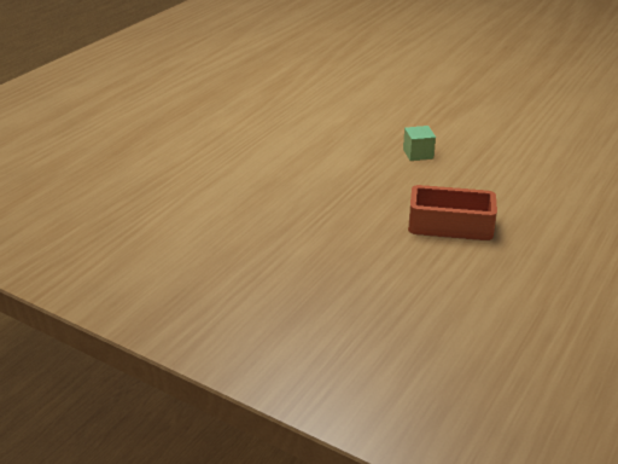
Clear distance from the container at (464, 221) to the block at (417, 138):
9.9 cm
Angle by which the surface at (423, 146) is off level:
90 degrees
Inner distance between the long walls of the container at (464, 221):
3.3 cm
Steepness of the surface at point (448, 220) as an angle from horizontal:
90 degrees
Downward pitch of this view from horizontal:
34 degrees
